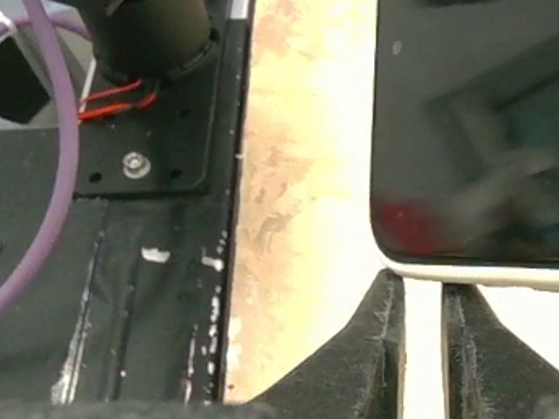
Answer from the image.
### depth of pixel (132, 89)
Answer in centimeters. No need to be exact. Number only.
41

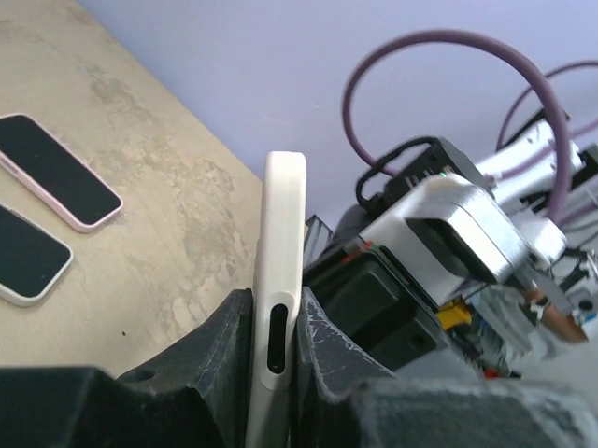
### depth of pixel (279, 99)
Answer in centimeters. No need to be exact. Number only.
75

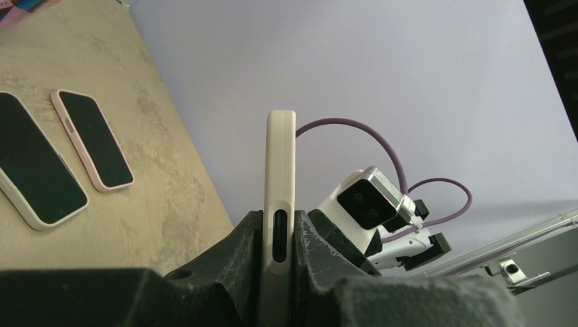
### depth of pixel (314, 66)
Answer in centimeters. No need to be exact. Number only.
78

